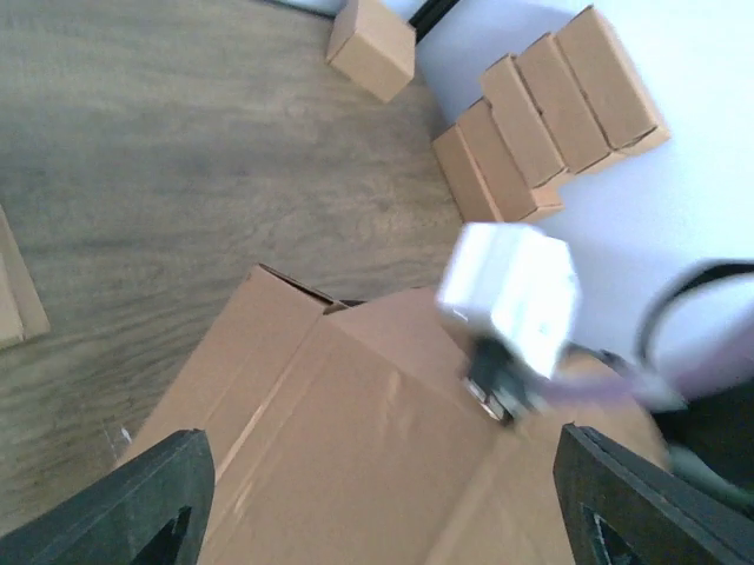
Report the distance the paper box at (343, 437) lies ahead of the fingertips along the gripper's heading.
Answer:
0.064 m
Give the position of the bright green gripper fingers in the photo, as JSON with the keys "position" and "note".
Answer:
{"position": "bottom left and bottom right", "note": "The gripper fingers are black, not bright green."}
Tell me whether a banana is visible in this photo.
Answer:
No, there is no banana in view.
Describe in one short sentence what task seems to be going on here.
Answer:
Someone or something seems to be handling or packing cardboard boxes.
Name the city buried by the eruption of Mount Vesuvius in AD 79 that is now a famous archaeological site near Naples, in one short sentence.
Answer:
Pompeii was buried by the eruption of Mount Vesuvius in AD 79.
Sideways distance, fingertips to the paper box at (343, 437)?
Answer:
0.015 m to the left
